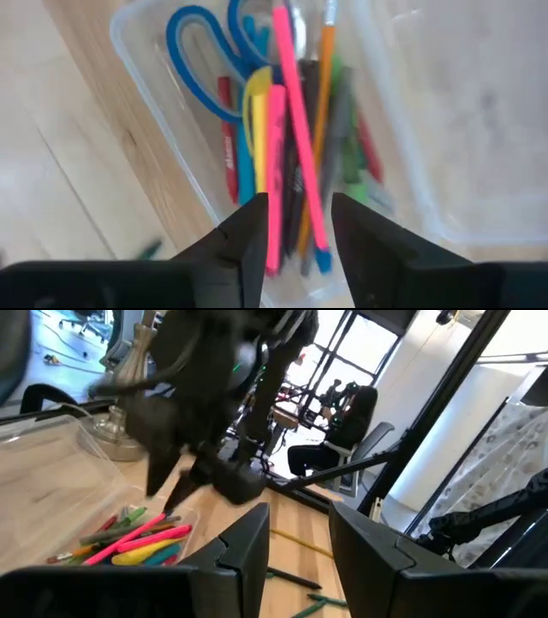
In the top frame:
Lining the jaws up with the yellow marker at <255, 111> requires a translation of 1 inch to the left and 1 inch up.
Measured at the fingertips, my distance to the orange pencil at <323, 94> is 3 inches.
